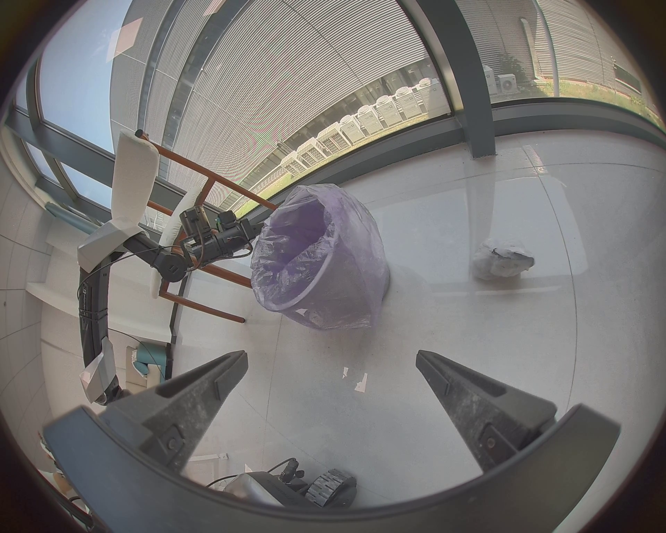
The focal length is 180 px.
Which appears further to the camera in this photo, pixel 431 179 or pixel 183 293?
pixel 183 293

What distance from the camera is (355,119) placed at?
0.478 meters

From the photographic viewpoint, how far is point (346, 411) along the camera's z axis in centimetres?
36.1

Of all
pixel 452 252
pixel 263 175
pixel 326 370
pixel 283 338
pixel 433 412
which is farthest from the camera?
pixel 263 175

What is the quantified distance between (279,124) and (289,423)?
1.005 m

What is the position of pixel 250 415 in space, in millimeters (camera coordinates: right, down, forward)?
(-332, 602, 563)

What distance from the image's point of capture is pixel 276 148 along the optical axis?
636 millimetres

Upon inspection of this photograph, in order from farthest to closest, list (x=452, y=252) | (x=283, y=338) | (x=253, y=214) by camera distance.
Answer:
(x=253, y=214) > (x=283, y=338) > (x=452, y=252)

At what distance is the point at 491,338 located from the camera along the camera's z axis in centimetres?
24.6

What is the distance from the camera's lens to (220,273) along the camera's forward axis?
454mm

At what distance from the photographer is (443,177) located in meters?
0.402

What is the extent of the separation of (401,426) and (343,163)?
79.5 cm

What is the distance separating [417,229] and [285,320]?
50.7 centimetres

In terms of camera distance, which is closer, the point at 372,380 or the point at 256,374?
the point at 372,380

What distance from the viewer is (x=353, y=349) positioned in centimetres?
41.4

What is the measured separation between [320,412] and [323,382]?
8.3cm

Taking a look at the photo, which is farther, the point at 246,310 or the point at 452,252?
the point at 246,310

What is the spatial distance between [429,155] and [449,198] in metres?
0.181

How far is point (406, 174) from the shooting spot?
1.577 ft

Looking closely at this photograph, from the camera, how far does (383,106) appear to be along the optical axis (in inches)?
16.33

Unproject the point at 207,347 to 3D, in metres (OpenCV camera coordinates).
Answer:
(-0.904, 0.583, 1.076)

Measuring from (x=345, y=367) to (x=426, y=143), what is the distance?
657 millimetres

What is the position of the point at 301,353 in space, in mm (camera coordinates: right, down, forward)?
(-94, 261, 513)
